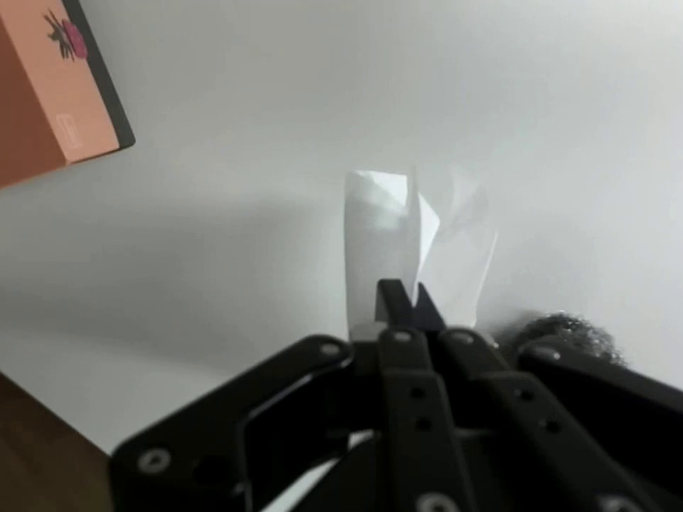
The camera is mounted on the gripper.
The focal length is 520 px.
The camera sees the spot at pixel (620, 217) at a depth of 43.4 centimetres.
The spot at pixel (141, 439) lies at roughly 8.8 centimetres from the camera.
The distance between the lens and the spot at pixel (141, 470) is 8.1 centimetres.
The distance between the lens and the spot at pixel (396, 434) is 8.6 centimetres.
From the viewpoint of this photo, the spot at pixel (489, 374) is 10.8 centimetres away.
The camera is separated from the spot at pixel (8, 39) by 24.9 centimetres.
The spot at pixel (177, 190) lies at roughly 40.0 centimetres from the camera.
